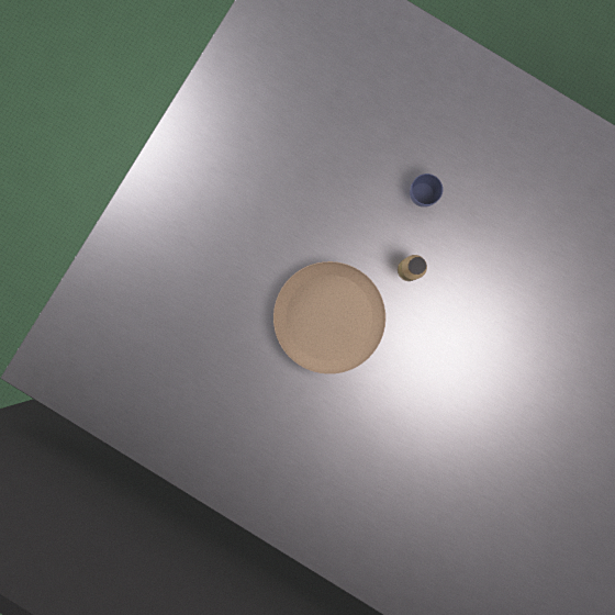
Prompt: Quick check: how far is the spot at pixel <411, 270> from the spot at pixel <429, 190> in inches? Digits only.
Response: 7.4

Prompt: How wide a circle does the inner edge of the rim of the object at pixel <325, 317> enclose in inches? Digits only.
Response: 8.0

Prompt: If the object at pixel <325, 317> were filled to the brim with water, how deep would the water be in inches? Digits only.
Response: 0.8

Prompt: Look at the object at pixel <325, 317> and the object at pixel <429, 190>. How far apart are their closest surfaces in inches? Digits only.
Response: 6.2

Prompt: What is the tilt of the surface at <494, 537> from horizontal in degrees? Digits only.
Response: 0

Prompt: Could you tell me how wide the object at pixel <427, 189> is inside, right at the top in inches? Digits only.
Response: 2.1

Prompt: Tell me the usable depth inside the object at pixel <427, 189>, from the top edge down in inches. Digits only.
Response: 1.7

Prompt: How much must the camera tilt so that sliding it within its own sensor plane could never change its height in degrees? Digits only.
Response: 1

